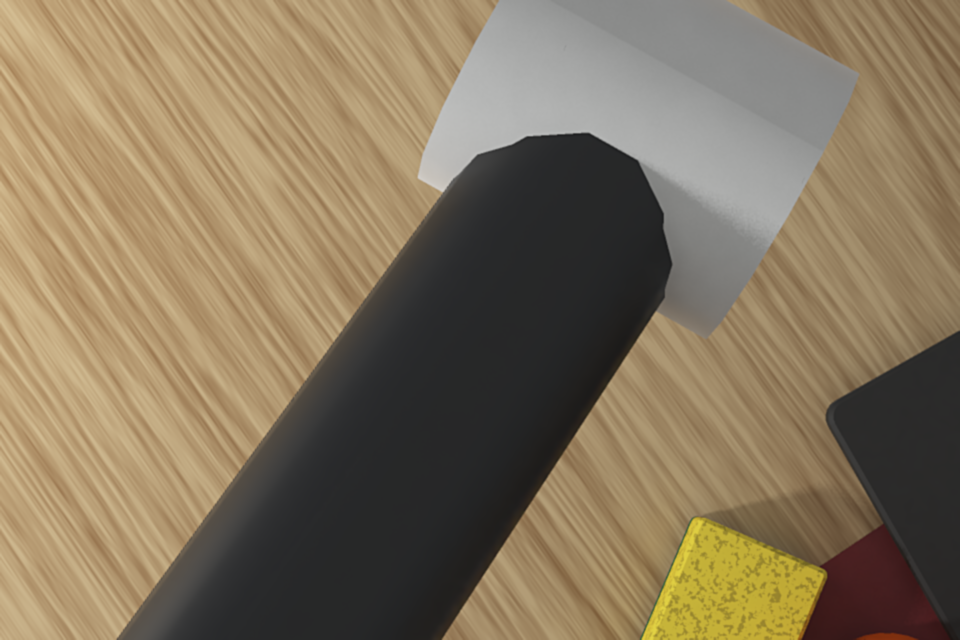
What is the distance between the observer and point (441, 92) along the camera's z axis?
941 mm

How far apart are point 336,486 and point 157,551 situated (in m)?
0.513

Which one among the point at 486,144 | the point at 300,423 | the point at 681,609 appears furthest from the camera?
the point at 681,609

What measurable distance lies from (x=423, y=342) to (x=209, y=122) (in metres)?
0.517

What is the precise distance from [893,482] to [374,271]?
27.4 cm

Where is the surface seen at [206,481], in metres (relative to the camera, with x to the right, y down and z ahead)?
(-0.135, 0.080, 0.925)

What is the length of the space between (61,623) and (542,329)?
534mm

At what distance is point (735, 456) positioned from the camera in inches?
36.46

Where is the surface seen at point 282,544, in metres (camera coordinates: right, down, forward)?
(-0.045, 0.051, 0.425)

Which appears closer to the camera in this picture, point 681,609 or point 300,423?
point 300,423

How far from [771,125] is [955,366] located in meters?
0.479

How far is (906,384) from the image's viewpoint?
915 mm

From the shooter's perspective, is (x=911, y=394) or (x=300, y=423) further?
(x=911, y=394)

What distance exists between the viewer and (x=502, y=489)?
44.9 centimetres

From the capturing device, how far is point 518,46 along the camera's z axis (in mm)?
472

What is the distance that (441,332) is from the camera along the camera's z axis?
1.471ft

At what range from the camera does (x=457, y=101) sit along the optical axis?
47.8 centimetres

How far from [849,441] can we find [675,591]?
0.376 ft

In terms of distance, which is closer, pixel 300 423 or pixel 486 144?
pixel 300 423

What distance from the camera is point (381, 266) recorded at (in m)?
0.934

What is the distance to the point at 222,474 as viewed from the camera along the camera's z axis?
0.925m

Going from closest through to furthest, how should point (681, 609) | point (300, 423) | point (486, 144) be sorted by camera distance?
point (300, 423), point (486, 144), point (681, 609)

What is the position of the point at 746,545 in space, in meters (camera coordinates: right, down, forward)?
(0.126, 0.107, 0.887)
